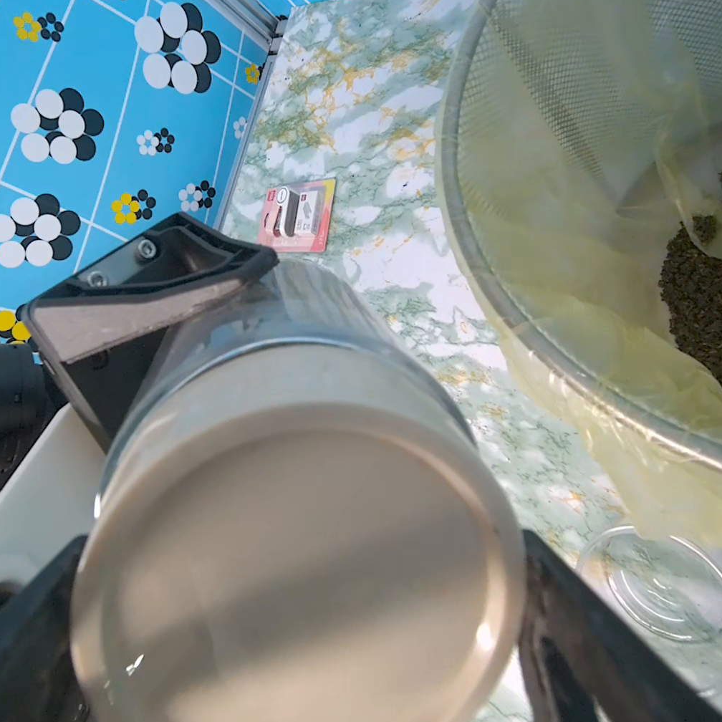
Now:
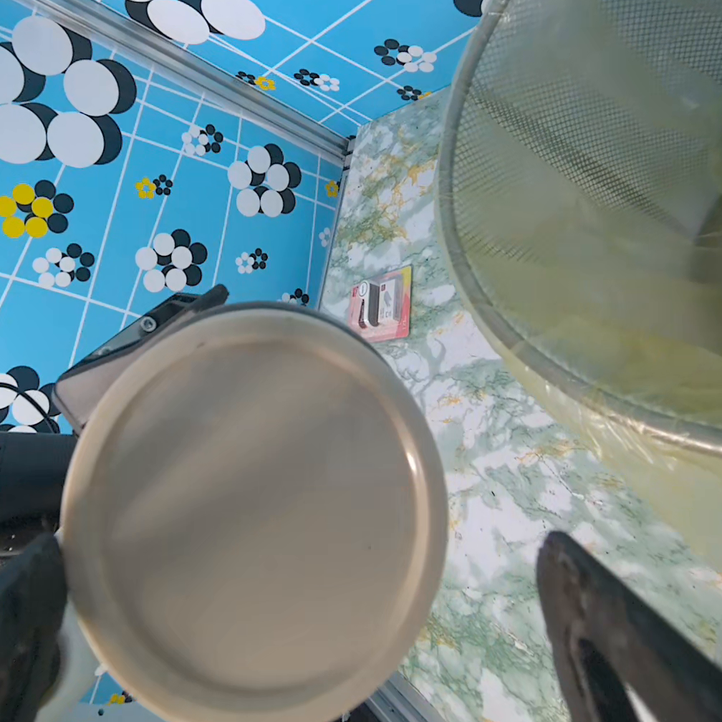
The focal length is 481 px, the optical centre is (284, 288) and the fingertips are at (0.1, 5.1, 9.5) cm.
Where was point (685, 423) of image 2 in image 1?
[695, 437]
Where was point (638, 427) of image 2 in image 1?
[646, 434]
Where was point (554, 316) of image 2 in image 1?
[550, 295]
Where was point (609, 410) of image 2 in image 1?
[616, 411]
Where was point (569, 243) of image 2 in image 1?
[541, 205]
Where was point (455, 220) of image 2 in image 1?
[457, 168]
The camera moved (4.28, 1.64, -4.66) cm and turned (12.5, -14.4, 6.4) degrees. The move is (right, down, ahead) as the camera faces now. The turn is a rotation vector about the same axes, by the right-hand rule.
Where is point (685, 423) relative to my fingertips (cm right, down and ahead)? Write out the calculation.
Same point in image 1: (695, 437)
Lens distortion: small
With the camera's turn undone = (695, 437) rotated by (-12.5, 14.4, -6.4) degrees = (1073, 562)
Disparity in x = 1073 - 685 = 388 px
Pixels from centre = 1073 - 284 = 789 px
Depth = (focal length * move right - pixels from centre * move ahead) / disparity = (481 * 4.28 - 789 * (-4.66)) / 388 = (2058.68 - (-3676.74)) / 388 = 5735.42 / 388 = 14.8 cm
Right of the camera: about 12.3 cm
Down from the camera: about 3.9 cm
From the fingertips = (right, down, depth) - fingertips = (12.3, 3.9, 14.8) - (0.1, 5.1, 9.5) = (12.2, -1.2, 5.3) cm
Between the fingers? no
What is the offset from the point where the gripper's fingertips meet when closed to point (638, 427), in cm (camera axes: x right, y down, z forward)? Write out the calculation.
Same point in image 1: (646, 434)
Lens distortion: small
With the camera's turn undone = (646, 434) rotated by (-12.5, 14.4, -6.4) degrees = (977, 557)
Disparity in x = 977 - 638 = 339 px
Pixels from centre = 977 - 284 = 693 px
Depth = (focal length * move right - pixels from centre * move ahead) / disparity = (481 * 4.28 - 693 * (-4.66)) / 339 = (2058.68 - (-3229.38)) / 339 = 5288.06 / 339 = 15.6 cm
Right of the camera: about 11.4 cm
Down from the camera: about 4.2 cm
From the fingertips = (right, down, depth) - fingertips = (11.4, 4.2, 15.6) - (0.1, 5.1, 9.5) = (11.3, -0.9, 6.1) cm
Between the fingers? no
